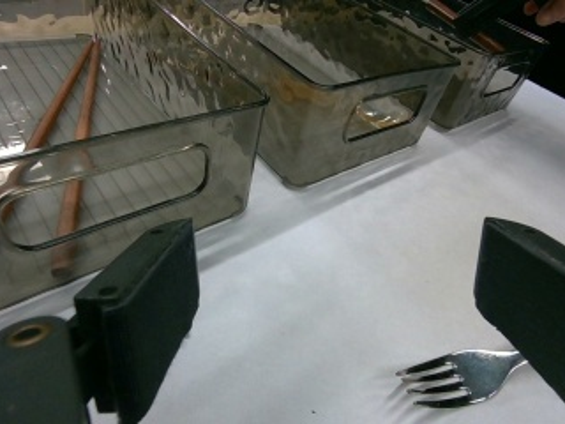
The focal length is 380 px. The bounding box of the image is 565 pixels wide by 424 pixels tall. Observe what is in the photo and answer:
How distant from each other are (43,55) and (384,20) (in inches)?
11.18

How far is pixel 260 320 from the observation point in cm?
18.7

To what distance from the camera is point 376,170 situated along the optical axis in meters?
0.295

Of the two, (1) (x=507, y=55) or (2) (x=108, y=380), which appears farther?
(1) (x=507, y=55)

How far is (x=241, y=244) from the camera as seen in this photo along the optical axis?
0.219m

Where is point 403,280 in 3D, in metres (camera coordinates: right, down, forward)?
(0.071, 0.040, 0.221)

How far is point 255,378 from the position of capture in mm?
167

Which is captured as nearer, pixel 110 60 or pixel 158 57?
pixel 158 57

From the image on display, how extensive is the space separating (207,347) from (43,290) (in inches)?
2.98

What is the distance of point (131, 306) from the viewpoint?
6.7 cm

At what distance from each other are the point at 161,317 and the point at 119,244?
0.384ft

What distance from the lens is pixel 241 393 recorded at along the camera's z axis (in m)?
0.162

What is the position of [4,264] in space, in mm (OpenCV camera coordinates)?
(-106, 20, 153)

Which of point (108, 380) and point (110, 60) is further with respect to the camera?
point (110, 60)

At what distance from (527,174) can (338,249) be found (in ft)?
0.742

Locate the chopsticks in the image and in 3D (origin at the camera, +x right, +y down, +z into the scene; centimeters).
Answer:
(69, 209), at (-10.1, -0.1, 18.9)

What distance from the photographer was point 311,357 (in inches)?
7.00

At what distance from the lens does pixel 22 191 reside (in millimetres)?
136
